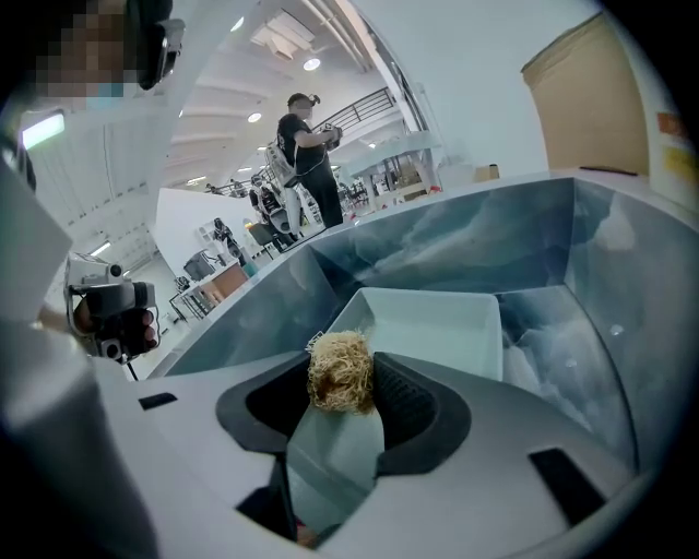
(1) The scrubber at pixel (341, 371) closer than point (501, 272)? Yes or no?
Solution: yes
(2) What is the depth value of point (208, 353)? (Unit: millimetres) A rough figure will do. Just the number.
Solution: 105
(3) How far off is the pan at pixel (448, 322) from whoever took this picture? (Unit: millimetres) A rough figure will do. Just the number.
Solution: 156
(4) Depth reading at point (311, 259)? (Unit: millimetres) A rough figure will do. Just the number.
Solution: 238
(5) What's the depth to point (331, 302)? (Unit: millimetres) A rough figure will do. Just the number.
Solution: 259
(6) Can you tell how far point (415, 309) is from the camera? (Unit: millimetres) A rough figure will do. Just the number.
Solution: 177
